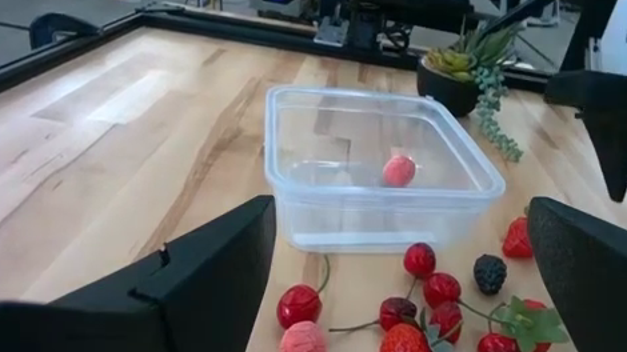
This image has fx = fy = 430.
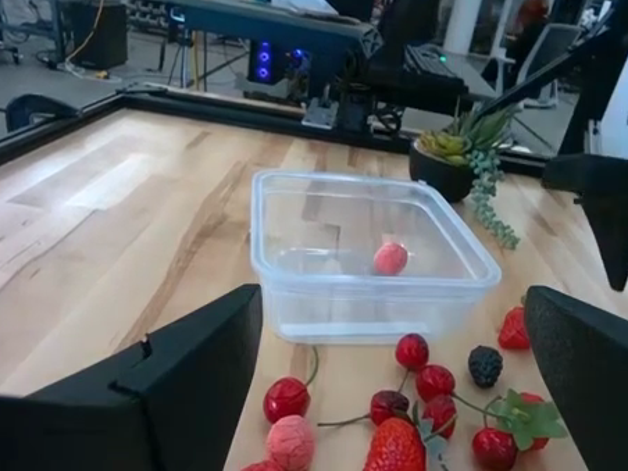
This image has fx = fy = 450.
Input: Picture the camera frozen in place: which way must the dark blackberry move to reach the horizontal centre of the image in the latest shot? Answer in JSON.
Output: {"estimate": "left"}
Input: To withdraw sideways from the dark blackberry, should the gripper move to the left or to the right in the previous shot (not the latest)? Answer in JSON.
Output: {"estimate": "left"}
